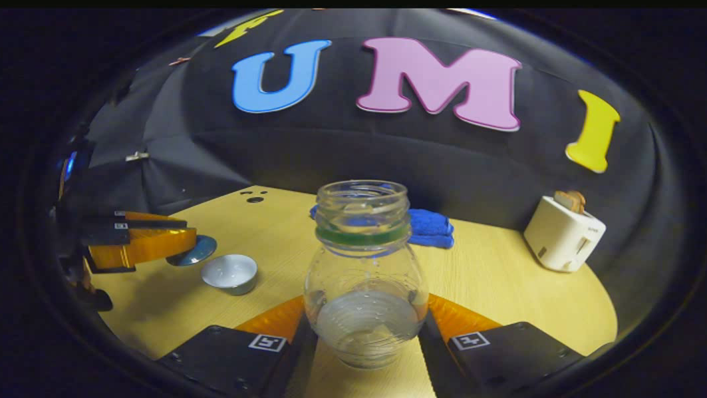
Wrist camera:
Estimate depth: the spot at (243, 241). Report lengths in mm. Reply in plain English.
About 371 mm from the camera.

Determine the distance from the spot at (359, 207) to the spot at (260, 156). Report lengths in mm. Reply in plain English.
Best guess: 625 mm.

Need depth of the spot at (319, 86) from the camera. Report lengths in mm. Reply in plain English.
The camera is 415 mm from the spot at (319, 86).

